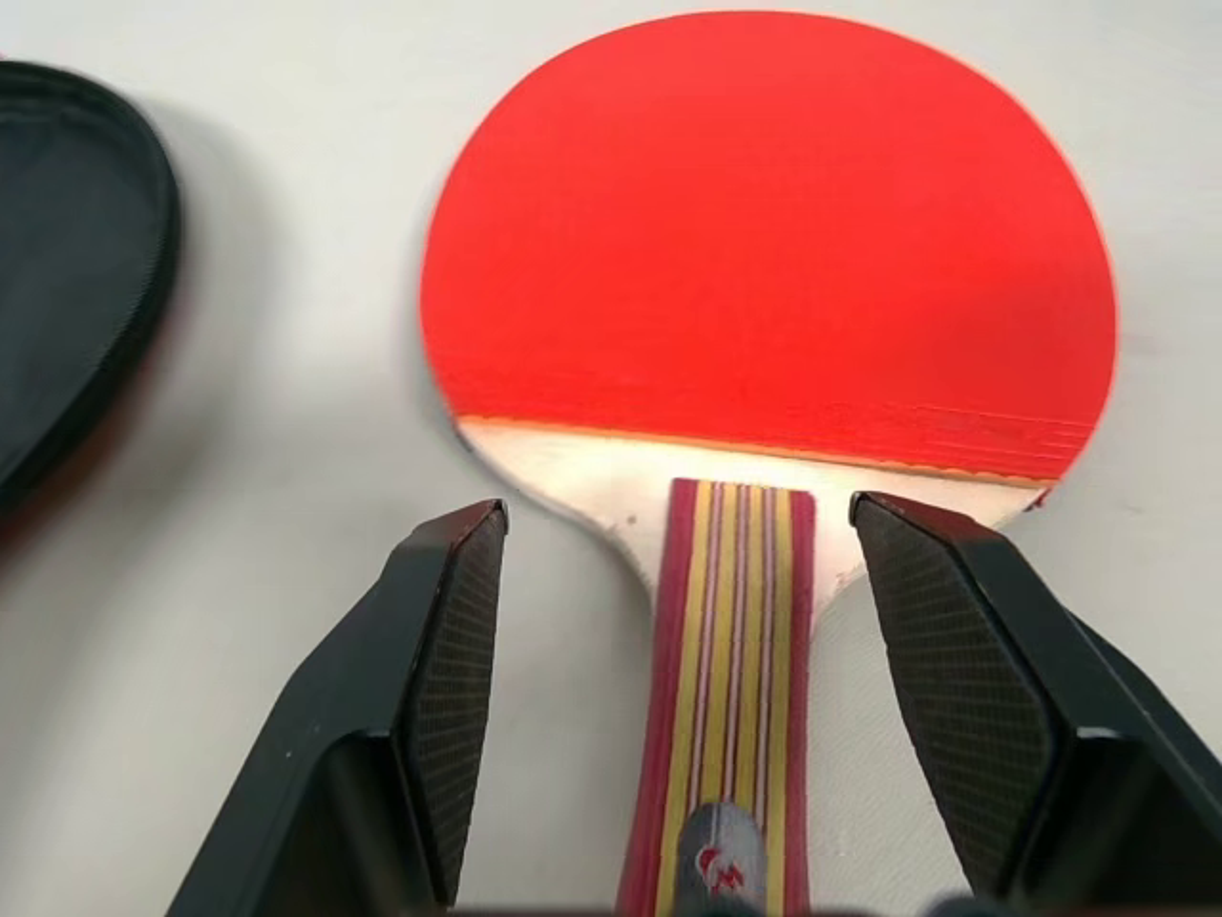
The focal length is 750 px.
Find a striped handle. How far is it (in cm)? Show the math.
Pixel: (728, 702)
Endpoints: (652, 698), (805, 701)
Span in pixels = sqrt((805 - 652)**2 + (701 - 698)**2) = 153 px
Actual span ~ 2.3 cm
Distance from the camera = focal length * actual span / span in pixels = 750 * 2.3 / 153 = 11.3 cm
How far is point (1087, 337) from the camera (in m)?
0.147
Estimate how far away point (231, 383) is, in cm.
17.1
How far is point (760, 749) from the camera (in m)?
0.109
